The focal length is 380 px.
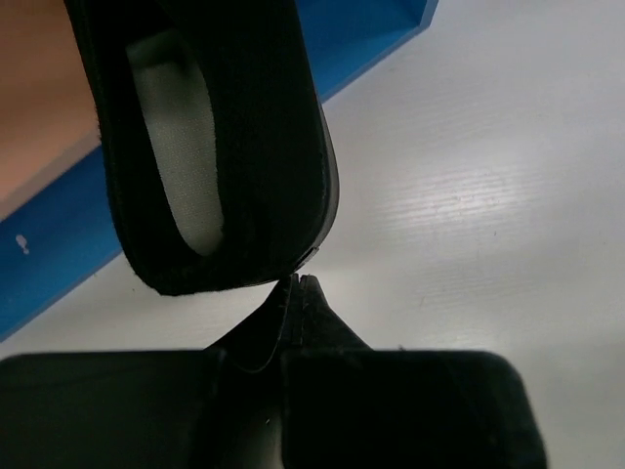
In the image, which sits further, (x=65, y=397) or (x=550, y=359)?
(x=550, y=359)

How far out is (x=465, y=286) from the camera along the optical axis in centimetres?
27.5

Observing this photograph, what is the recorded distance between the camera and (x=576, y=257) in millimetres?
268

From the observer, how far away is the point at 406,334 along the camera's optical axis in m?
0.278

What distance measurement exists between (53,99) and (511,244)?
281 millimetres

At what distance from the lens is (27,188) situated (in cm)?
15.9

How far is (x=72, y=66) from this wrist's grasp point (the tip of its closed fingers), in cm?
12.6

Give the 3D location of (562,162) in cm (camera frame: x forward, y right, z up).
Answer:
(27.1, 17.6, 5.5)

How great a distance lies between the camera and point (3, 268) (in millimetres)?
297

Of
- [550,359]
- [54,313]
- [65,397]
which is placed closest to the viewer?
[65,397]

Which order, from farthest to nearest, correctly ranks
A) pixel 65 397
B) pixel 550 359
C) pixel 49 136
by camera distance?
pixel 550 359 → pixel 49 136 → pixel 65 397

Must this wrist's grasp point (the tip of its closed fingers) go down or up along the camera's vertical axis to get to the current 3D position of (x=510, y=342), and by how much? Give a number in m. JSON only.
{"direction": "down", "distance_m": 0.057}

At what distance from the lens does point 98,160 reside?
0.966ft

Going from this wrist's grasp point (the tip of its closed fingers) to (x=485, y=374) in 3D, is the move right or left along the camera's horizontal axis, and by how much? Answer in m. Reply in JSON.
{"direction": "right", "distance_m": 0.021}

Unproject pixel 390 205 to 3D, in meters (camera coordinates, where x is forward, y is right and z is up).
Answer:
(0.282, 0.055, 0.025)

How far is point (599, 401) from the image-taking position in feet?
0.865

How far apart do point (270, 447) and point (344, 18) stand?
289mm

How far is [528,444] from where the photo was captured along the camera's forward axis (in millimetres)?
30

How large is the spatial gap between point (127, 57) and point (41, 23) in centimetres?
7.1

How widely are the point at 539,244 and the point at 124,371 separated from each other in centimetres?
29.6

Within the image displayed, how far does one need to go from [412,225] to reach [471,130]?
81 millimetres

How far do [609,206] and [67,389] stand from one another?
32.9cm

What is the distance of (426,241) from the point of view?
279 millimetres

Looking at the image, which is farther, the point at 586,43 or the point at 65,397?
the point at 586,43

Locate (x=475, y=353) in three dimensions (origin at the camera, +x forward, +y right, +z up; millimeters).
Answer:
(34, 15, -10)

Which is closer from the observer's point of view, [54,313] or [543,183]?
[543,183]

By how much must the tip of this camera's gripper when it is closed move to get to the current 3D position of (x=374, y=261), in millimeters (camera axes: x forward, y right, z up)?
(133, 49, 0)
